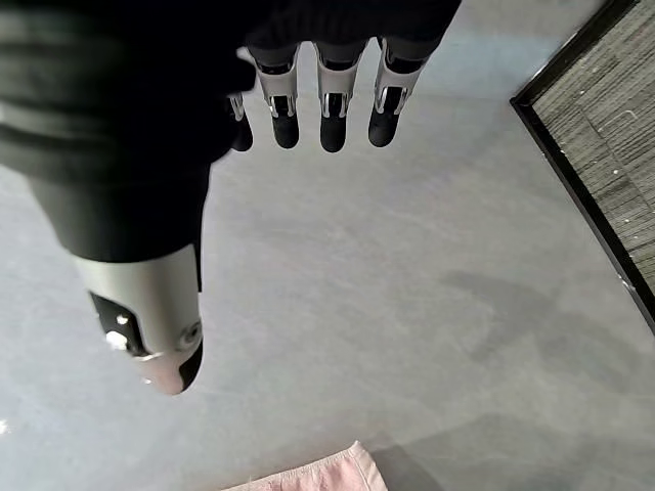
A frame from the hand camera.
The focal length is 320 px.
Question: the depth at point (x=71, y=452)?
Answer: 31.7 cm

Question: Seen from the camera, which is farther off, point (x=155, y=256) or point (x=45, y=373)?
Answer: point (x=45, y=373)

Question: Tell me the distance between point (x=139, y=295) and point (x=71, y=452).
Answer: 36.5 cm

